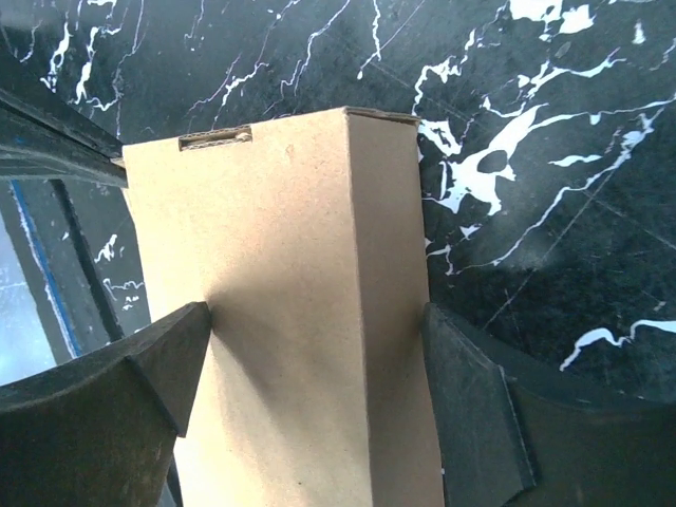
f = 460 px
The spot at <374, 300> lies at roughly 0.125m from the camera.
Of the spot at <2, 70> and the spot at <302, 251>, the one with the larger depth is the spot at <2, 70>.
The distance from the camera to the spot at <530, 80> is 0.129m.
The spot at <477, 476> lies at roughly 0.094m from the camera.
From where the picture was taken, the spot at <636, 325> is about 0.123m away.
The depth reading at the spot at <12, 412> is 0.059m.
